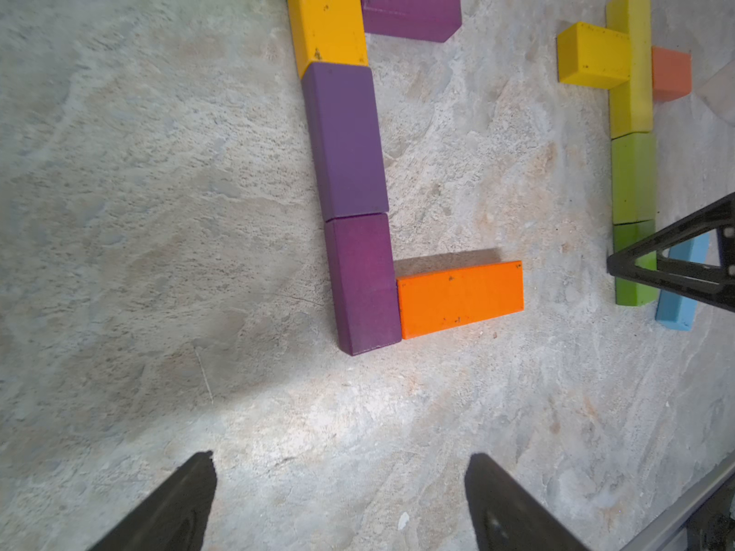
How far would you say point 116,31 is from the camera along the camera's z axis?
0.107 m

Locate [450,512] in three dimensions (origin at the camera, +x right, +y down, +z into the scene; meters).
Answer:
(0.049, 0.133, 0.183)

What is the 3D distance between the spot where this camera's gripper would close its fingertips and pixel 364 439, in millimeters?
67

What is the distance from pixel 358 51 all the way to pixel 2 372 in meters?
0.172

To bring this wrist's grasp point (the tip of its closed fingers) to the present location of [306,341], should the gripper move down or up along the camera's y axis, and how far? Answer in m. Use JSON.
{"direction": "up", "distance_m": 0.026}

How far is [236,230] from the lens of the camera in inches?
4.94

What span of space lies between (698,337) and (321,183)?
0.412 meters

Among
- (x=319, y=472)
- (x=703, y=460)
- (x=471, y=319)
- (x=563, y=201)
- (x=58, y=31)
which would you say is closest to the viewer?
(x=58, y=31)

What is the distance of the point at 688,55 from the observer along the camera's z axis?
0.273m

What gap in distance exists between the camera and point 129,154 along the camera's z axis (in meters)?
0.108

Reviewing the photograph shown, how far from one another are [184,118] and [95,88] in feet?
0.093

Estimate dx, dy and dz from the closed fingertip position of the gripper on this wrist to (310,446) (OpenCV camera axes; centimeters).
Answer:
(-2.0, 2.1, 4.9)

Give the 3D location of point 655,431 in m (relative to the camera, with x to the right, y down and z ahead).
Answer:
(0.262, 0.134, 0.298)

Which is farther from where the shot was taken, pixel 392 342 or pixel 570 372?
pixel 570 372

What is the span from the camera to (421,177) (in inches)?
6.71

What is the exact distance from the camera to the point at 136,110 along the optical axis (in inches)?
4.30

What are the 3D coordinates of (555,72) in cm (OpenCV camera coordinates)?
(12.3, -12.5, 22.0)

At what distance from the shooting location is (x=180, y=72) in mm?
116

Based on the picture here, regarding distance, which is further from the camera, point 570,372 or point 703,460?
point 703,460

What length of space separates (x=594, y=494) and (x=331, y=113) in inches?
12.81

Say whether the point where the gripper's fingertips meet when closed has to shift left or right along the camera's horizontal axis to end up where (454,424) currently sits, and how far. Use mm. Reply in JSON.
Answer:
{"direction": "right", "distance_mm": 58}

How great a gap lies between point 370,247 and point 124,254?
9.6 cm

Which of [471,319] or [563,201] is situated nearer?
[471,319]

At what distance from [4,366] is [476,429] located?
220 millimetres

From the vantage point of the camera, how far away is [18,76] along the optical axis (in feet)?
0.308

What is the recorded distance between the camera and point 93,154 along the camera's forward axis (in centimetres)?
10.3

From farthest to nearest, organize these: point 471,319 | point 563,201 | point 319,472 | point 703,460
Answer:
point 703,460 → point 563,201 → point 471,319 → point 319,472
